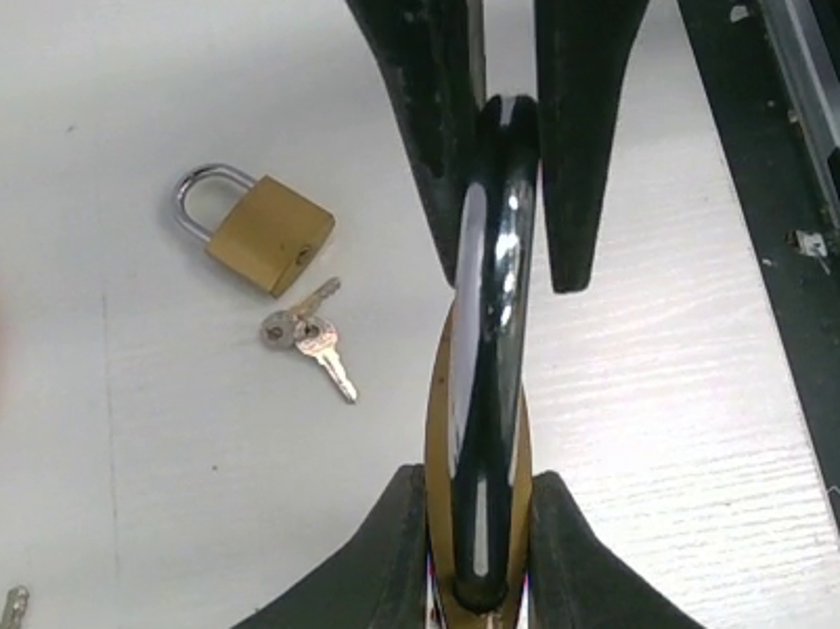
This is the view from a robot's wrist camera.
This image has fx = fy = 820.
### Could a parallel gripper set to 2cm close around the padlock? Return JSON.
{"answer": false}

### Taking depth into account, what's the distance between the key near x=319, y=332 and the padlock near x=273, y=231? (Unit: centimetres) Return JSON.
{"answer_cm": 3.9}

